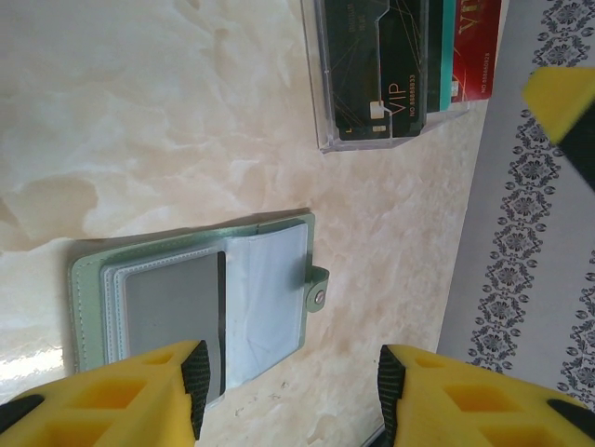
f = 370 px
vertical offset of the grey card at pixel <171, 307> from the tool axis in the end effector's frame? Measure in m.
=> 0.035 m down
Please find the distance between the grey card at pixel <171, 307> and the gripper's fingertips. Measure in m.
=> ~0.093 m
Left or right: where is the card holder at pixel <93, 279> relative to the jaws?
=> left
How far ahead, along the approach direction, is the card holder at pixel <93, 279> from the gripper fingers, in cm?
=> ~5.1 cm
